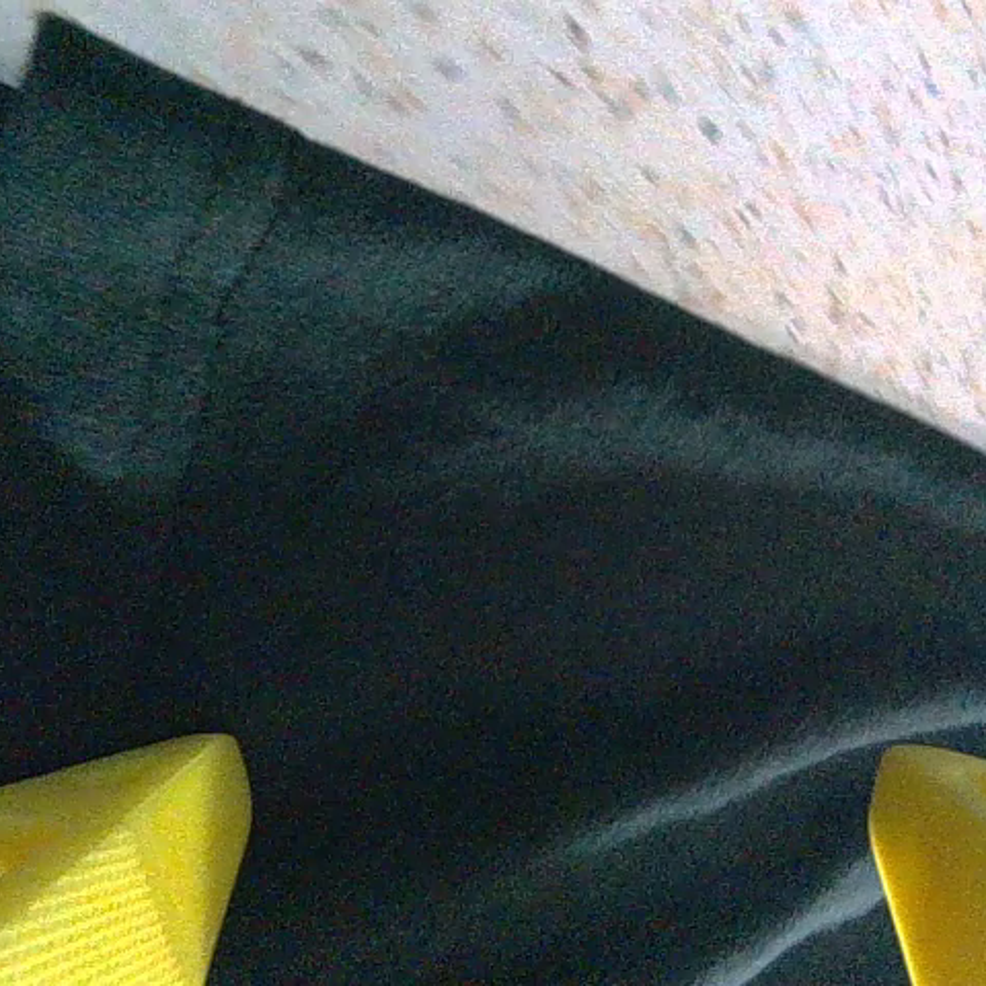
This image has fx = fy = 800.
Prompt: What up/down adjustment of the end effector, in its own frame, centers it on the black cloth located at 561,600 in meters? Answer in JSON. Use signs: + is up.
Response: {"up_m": 0.005}

